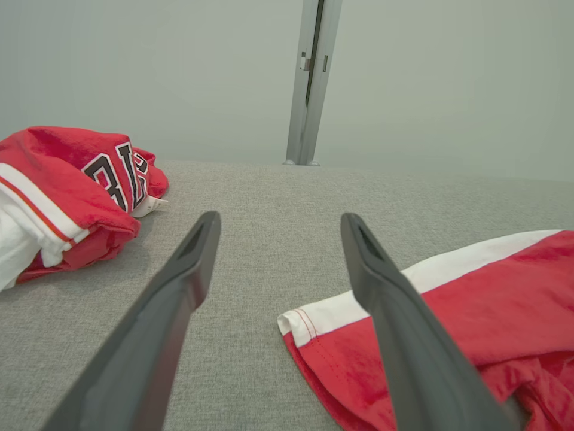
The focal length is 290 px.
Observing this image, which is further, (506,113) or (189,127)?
(506,113)

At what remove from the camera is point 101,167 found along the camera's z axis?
0.220 m

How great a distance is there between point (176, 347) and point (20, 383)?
0.172m

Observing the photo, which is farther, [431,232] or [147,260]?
[431,232]

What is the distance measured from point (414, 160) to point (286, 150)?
1.197ft

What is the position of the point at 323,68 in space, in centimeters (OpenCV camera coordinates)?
(8.3, -33.5, 65.3)

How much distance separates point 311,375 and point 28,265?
0.721 ft

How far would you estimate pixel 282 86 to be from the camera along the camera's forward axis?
26.04 inches

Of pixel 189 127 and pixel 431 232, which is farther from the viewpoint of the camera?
pixel 189 127

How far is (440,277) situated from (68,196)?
295mm

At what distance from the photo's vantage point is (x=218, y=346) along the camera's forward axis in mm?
194

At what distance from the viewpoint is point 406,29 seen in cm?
62.9

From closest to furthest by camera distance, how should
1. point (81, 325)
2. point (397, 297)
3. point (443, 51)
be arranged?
point (397, 297)
point (81, 325)
point (443, 51)

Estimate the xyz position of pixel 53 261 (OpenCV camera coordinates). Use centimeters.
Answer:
(-17.2, 3.4, 20.1)

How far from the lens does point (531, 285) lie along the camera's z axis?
0.743 ft

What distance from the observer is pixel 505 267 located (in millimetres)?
254

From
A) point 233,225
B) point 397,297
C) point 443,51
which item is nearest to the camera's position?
point 397,297

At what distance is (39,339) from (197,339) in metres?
0.105

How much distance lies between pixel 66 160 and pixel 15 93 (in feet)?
1.976

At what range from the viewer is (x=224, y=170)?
41.3 cm

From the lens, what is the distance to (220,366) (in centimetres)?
18.5

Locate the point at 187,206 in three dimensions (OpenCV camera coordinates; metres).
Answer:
(-0.110, -0.010, 0.313)

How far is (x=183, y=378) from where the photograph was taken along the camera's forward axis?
17.7 centimetres
